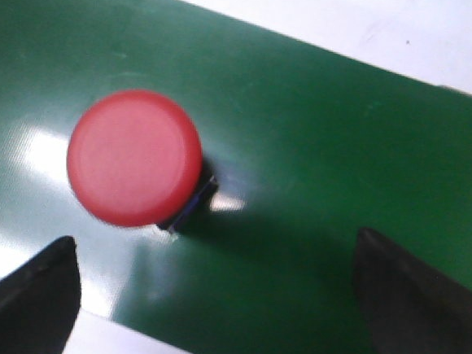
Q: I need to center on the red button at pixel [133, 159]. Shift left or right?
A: left
